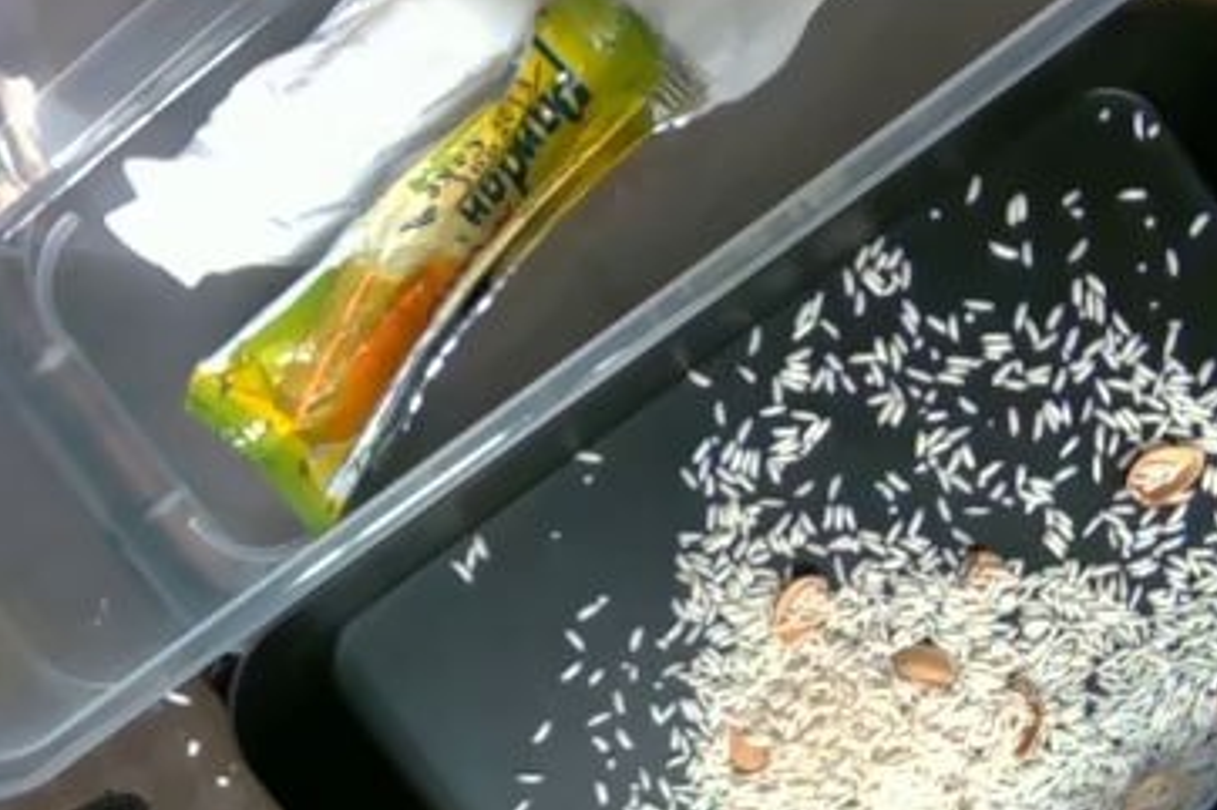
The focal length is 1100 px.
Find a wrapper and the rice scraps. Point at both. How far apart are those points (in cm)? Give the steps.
Wrapper: at (428, 236), depth ≈ 24.0 cm
Rice scraps: at (1000, 673), depth ≈ 27.6 cm
Difference in the image plane ≈ 17.0 cm
Depth difference = 27.6 - 24.0 = 3.6 cm
Straight-line distance = √(difference in the image plane² + depth difference²) = √(17.0² + 3.6²) = 17.4 cm
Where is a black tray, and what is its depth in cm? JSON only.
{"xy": [462, 778], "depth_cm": 28.6}
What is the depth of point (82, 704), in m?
0.192
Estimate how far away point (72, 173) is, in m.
0.265
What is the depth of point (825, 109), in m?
0.260
